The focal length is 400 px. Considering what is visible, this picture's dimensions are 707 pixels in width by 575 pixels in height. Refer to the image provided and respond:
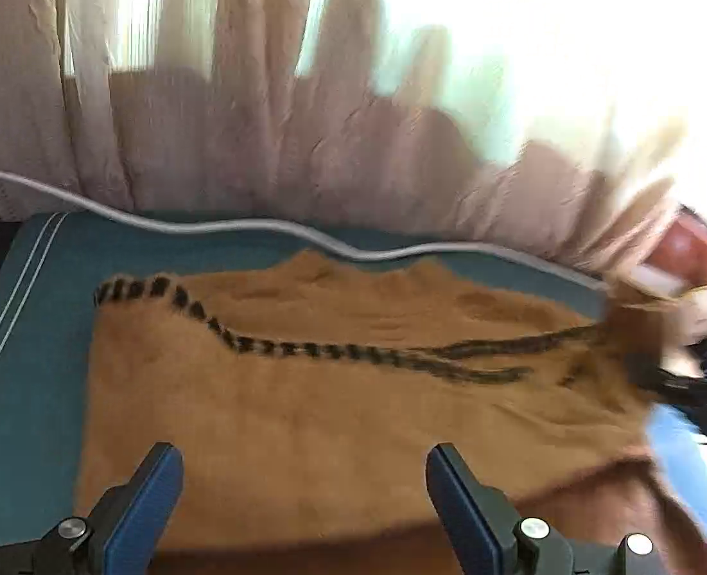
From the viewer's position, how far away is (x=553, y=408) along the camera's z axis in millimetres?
261

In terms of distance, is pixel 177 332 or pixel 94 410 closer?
pixel 94 410

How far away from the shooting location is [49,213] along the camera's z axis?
0.313 metres

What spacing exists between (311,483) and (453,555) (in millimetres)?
87

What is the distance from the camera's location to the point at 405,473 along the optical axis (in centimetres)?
19.7

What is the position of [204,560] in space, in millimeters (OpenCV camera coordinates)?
(-62, 118, 133)

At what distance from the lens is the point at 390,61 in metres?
0.317

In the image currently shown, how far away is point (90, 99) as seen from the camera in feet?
0.850

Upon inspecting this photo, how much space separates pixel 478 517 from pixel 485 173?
39.6 cm

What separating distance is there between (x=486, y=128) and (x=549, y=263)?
8.74 inches

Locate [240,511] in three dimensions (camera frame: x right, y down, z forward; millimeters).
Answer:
(-48, 98, 149)

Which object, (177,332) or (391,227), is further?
(391,227)

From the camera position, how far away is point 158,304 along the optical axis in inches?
8.85

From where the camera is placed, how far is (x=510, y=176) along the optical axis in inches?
16.24

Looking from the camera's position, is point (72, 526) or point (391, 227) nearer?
point (72, 526)

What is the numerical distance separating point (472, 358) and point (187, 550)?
234mm

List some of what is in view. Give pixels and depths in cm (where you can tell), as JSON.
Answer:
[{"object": "curtain", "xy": [233, 82], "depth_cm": 29.2}, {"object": "blue bed cover", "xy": [28, 354], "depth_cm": 19.5}, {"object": "white cord", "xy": [168, 227]}, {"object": "tan sweater", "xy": [331, 423], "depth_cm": 21.0}]

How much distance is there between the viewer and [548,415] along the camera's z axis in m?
0.253
